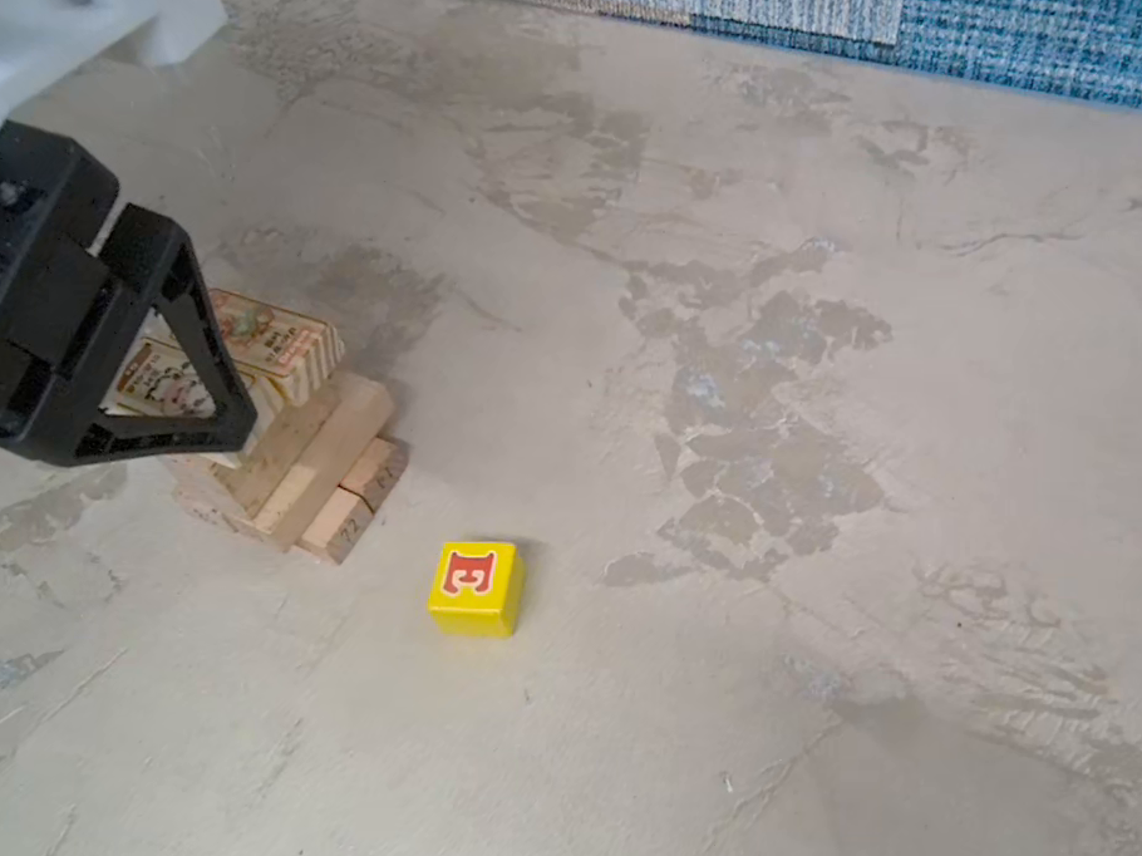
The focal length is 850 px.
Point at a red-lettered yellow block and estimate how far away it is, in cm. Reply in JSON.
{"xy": [480, 576], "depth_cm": 31.6}
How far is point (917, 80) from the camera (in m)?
0.476
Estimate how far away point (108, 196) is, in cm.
20.8
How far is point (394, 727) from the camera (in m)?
0.310
